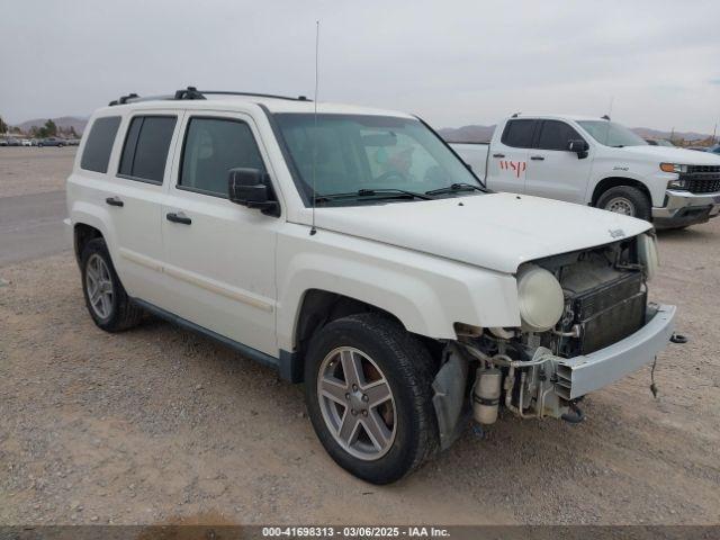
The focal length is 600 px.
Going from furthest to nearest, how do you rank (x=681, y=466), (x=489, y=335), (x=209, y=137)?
(x=209, y=137), (x=681, y=466), (x=489, y=335)

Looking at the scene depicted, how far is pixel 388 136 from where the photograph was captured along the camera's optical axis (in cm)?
419

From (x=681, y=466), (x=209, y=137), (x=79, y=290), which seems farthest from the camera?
(x=79, y=290)

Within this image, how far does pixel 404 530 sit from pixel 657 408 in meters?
2.13

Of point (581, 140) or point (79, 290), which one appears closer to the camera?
point (79, 290)

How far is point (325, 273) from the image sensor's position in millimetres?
3137

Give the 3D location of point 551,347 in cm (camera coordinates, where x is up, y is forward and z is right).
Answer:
(-37, 289, 92)

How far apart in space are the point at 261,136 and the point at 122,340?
2.52m

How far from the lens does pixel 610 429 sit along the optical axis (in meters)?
3.76

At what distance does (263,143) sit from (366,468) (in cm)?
193

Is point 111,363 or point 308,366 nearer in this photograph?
point 308,366

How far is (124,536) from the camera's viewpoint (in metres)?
2.77

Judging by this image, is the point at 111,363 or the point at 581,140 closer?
the point at 111,363

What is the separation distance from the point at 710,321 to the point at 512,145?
595cm

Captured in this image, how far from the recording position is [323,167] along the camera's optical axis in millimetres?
3609

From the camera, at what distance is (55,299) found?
6.27 m

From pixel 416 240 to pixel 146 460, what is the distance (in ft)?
6.41

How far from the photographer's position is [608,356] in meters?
2.89

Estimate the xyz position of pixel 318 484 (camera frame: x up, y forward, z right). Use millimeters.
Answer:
(-1129, 3178, -216)

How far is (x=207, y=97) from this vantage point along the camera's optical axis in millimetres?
4551

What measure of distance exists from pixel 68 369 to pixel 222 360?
1132 mm

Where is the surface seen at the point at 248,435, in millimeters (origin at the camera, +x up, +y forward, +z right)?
(-1001, 3639, -675)

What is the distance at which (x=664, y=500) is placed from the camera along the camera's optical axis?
308 cm
